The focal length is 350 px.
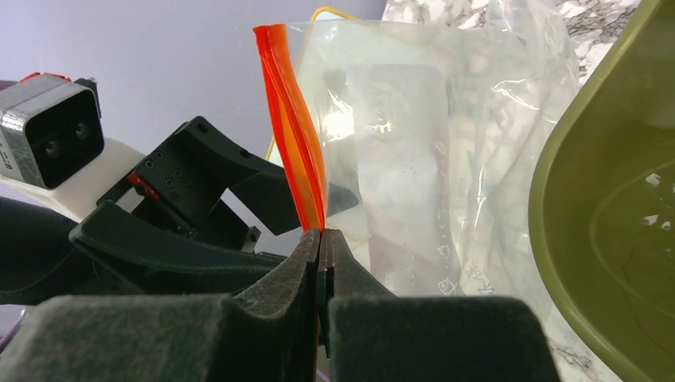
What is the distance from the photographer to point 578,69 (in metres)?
0.33

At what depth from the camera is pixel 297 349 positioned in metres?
0.06

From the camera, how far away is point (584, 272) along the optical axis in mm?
164

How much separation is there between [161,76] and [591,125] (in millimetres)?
625

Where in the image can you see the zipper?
(290, 111)

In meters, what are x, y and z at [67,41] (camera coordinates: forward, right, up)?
(0.522, -0.418, 0.232)

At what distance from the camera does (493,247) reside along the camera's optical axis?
14.56 inches

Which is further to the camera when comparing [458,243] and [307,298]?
[458,243]

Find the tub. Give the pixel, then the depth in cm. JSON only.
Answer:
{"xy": [605, 198], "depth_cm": 18.6}

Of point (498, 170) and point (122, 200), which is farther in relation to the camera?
point (498, 170)

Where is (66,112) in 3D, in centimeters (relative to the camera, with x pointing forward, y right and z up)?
(16.5, -13.2, 3.9)

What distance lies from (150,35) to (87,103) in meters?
0.48

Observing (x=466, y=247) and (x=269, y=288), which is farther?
(x=466, y=247)

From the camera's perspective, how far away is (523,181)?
355mm

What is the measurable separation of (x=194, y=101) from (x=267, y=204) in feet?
1.55

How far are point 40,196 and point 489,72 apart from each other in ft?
1.40

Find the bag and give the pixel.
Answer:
[415,143]

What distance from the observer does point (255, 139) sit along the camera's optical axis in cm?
68.6

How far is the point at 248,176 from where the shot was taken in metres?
0.22

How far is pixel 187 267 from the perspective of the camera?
15.9 centimetres
